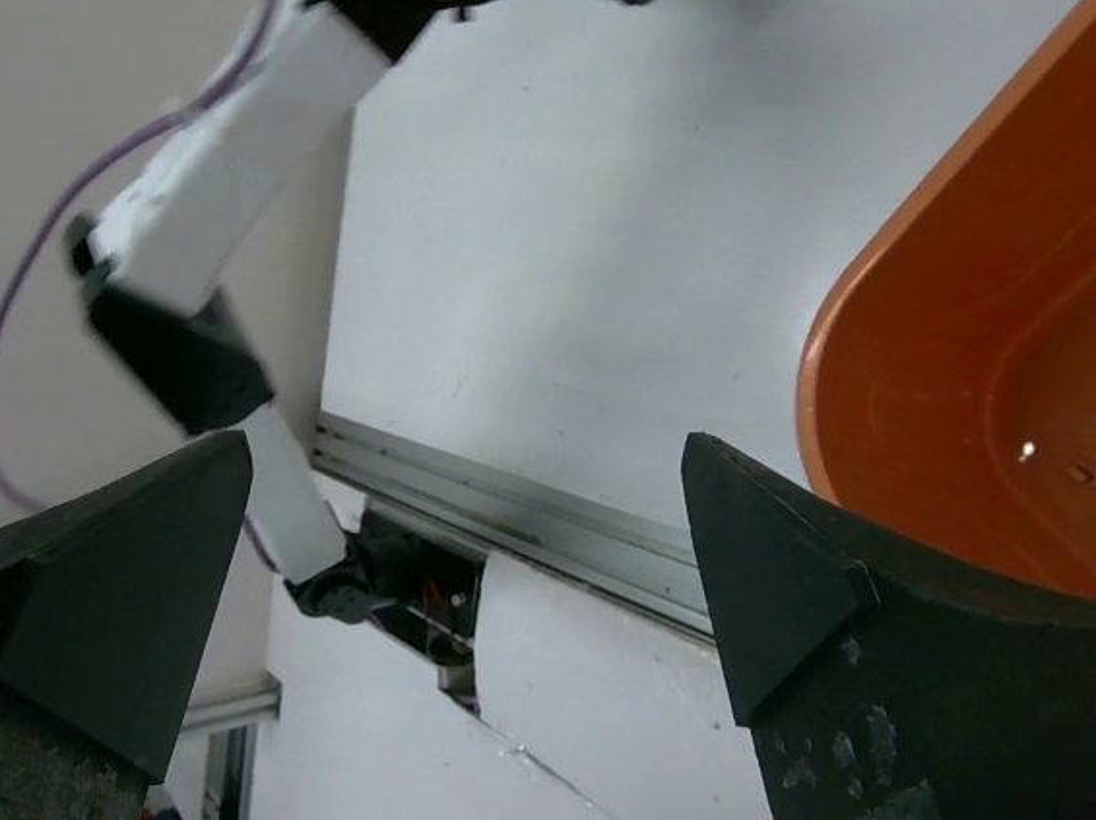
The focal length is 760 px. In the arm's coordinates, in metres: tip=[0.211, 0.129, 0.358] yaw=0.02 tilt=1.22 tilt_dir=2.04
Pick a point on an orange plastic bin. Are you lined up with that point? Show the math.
Orange plastic bin: pixel (947, 378)
Spot straight below the gripper: (1018, 452)
Error right in the image ≈ -0.009 m
Error up in the image ≈ 0.032 m
Image right, in the arm's axes = (cos(yaw), sin(yaw)) = (cos(0.02), sin(0.02)) = (1.000, 0.020)
Image up, in the arm's axes = (-sin(yaw), cos(yaw)) = (-0.020, 1.000)
Move = error right × image right + error up × image up = -0.009 × (1.000, 0.020) + 0.032 × (-0.020, 1.000) = (-0.010, 0.032) m
Goal = tip + move = (0.211, 0.129) + (-0.010, 0.032) = (0.201, 0.161) m
Length of the move = √((-0.010)² + 0.032²) = 0.034 m
Lined up (within 0.02 m)? 0.034 ≥ 0.02, so no
